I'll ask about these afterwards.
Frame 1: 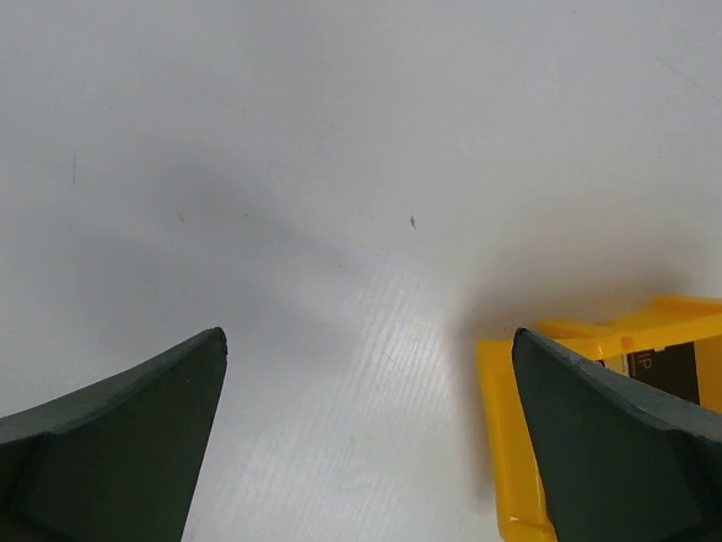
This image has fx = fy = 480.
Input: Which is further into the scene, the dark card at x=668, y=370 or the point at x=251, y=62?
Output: dark card at x=668, y=370
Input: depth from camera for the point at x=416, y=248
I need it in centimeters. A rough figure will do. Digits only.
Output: 28
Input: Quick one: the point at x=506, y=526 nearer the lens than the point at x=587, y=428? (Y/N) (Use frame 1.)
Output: N
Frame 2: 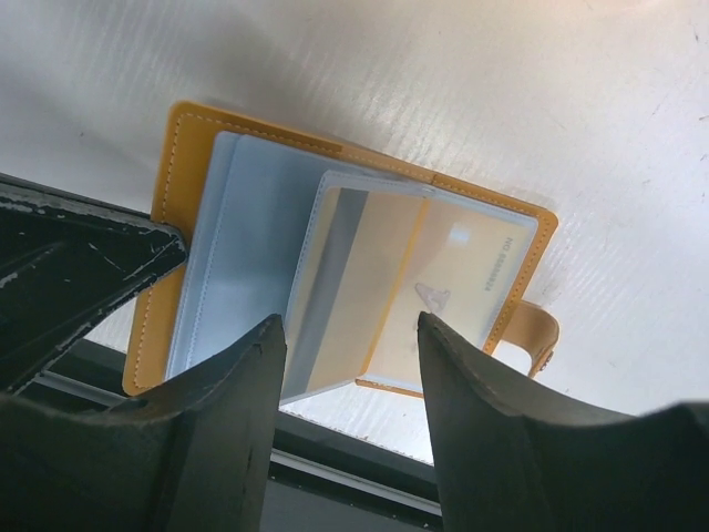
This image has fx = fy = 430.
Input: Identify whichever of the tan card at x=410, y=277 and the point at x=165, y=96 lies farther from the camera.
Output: tan card at x=410, y=277
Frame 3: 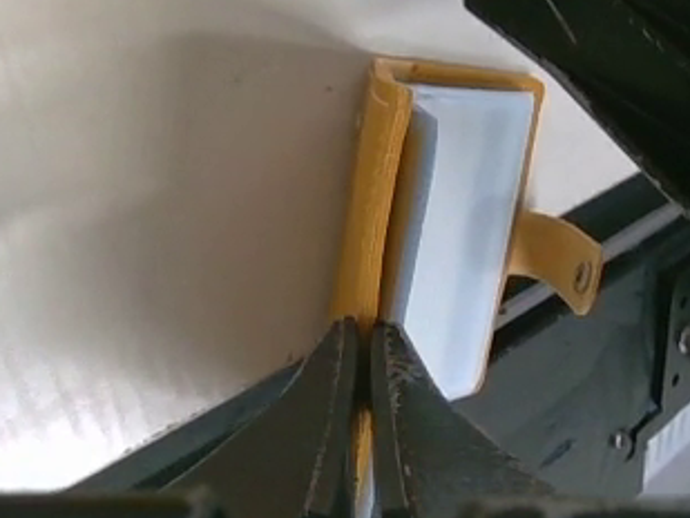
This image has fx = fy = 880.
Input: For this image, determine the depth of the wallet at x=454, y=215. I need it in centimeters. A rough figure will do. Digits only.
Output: 21
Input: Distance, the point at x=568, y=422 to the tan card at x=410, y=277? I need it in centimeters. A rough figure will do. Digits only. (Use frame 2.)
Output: 12
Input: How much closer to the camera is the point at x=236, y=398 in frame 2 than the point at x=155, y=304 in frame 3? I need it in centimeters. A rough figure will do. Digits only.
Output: 11
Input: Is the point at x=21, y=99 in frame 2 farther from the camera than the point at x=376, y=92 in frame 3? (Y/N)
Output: N
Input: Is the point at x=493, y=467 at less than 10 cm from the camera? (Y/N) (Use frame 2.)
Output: Y
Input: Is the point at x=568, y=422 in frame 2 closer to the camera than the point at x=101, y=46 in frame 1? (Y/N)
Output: Y
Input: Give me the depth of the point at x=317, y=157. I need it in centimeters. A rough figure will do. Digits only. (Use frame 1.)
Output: 27
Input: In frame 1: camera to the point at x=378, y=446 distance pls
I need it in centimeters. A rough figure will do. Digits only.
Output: 28
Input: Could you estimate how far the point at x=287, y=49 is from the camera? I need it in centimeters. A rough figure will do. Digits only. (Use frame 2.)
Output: 15
